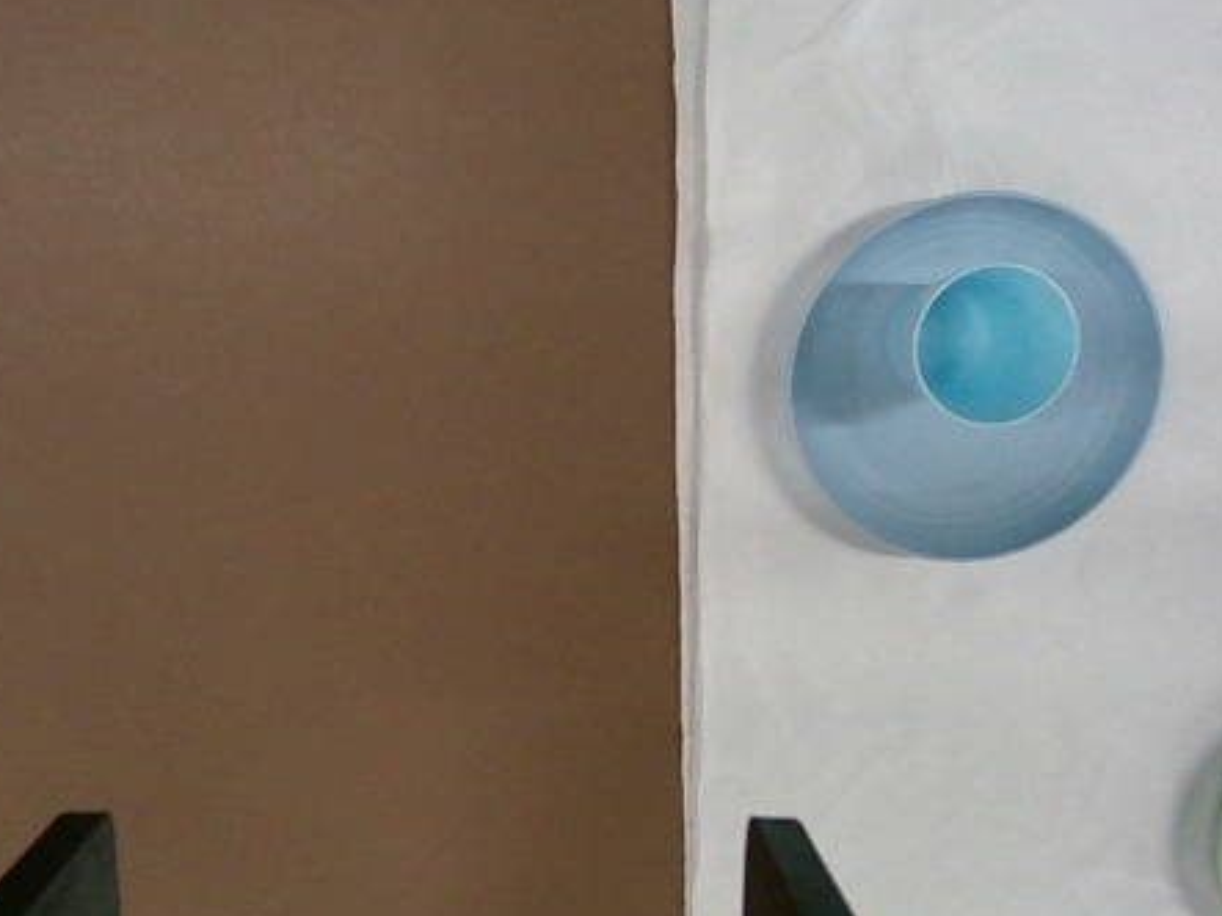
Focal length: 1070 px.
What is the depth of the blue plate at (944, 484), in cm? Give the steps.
Physical span ≈ 20.2 cm
Opposite edges: (855, 521), (1098, 229)
Span in pixels = √((1098 - 855)² + (521 - 229)²) = 380 px
Distance from the camera = focal length × physical span / span in pixels = 1070 × 20.2 / 380 = 56.9 cm
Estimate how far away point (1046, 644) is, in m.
0.621
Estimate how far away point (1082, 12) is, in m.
0.552
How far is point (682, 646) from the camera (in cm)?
63.0
